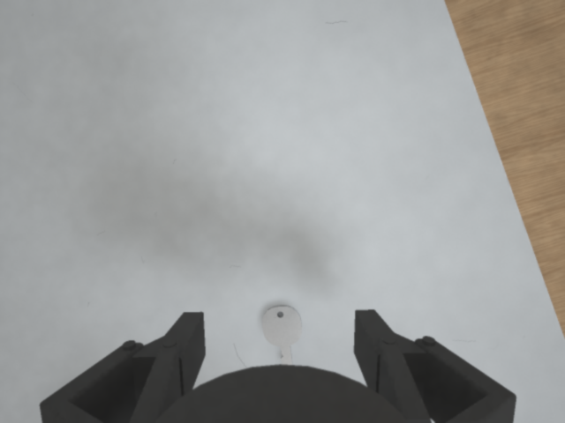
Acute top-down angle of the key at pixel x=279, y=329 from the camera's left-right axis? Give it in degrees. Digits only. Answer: 83
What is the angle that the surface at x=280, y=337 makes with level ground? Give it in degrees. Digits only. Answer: 0
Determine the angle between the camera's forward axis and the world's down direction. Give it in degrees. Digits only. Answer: 7
